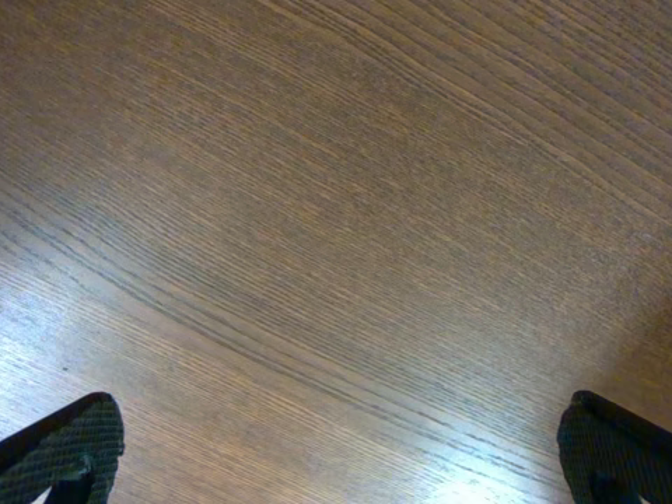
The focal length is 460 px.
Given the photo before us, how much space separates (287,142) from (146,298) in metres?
0.114

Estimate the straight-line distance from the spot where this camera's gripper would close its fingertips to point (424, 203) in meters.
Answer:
0.146

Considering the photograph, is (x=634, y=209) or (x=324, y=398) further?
(x=324, y=398)

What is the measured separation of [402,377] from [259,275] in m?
0.095

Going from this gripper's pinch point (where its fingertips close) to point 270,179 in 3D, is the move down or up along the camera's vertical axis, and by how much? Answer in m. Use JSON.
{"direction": "up", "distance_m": 0.069}

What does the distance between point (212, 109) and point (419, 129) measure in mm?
99

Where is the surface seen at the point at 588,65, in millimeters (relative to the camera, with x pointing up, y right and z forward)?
(85, 115, 201)

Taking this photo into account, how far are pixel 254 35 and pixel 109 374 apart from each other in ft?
0.650

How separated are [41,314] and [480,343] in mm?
240

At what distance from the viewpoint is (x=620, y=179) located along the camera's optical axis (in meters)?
0.212

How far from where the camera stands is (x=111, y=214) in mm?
236

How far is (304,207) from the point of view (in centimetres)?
22.8

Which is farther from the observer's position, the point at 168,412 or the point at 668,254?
the point at 168,412

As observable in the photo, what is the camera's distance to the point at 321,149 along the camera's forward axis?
0.220m

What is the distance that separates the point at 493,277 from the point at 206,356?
0.524 ft

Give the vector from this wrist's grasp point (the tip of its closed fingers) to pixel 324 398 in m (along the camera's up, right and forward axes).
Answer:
(-0.048, -0.008, 0.159)

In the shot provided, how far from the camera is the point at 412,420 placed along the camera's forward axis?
25.3 cm

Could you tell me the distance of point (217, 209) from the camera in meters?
0.231

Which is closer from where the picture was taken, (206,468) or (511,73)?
(511,73)

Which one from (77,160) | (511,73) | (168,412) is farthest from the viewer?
(168,412)

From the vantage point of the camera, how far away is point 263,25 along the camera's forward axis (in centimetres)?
20.8

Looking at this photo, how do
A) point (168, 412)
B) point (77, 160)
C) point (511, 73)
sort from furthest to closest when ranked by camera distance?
1. point (168, 412)
2. point (77, 160)
3. point (511, 73)

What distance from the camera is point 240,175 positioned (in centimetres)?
22.6

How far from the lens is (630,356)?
0.768 ft

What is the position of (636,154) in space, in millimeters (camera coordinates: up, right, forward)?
(46, 142, 209)

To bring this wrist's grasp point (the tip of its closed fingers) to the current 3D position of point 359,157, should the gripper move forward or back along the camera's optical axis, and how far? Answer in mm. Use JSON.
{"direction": "forward", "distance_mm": 124}

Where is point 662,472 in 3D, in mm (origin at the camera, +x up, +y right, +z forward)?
(-32, 48, 64)
